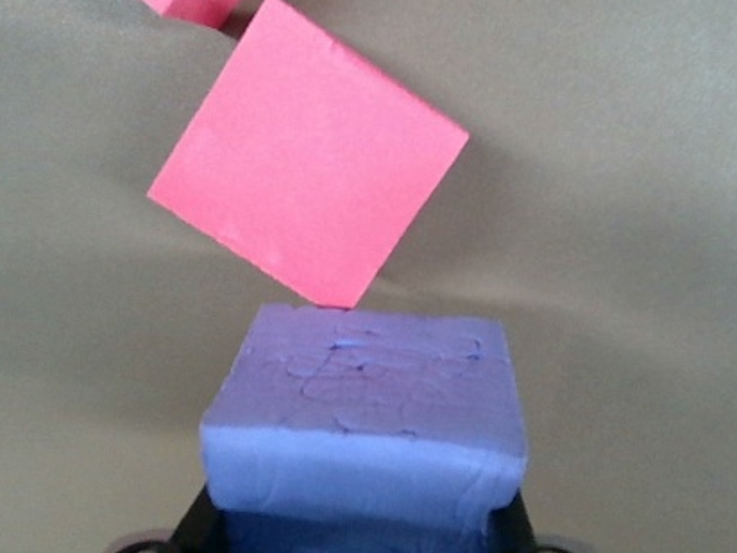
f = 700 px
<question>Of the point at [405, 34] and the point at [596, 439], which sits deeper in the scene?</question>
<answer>point at [596, 439]</answer>
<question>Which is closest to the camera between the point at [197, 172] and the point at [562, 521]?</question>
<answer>point at [197, 172]</answer>
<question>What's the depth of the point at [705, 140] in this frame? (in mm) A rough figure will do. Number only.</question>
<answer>228</answer>
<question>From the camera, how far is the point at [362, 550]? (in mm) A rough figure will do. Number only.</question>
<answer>133</answer>
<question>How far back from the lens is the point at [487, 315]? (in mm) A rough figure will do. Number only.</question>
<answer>247</answer>
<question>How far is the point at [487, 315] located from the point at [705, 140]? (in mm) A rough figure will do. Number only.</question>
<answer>96</answer>
